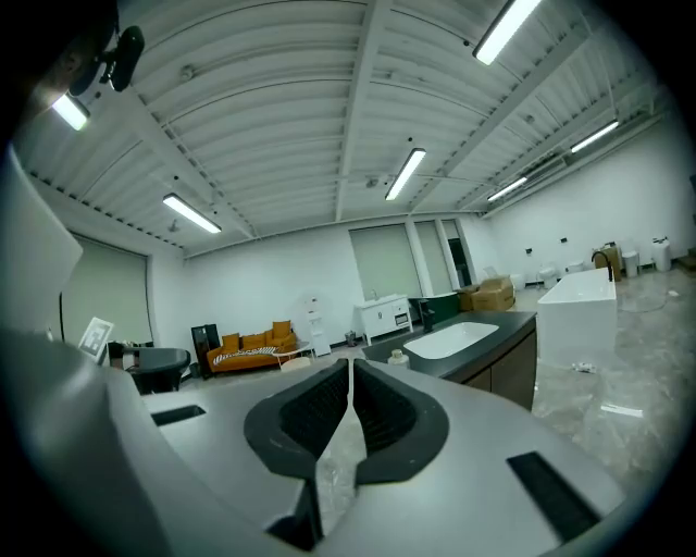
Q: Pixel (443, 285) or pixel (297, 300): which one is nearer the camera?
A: Pixel (297, 300) is closest.
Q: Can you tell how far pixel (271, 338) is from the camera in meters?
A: It's 3.12 m away.
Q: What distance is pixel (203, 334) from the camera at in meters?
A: Looks like 2.85 m.
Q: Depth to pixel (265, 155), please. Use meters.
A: Approximately 1.62 m.
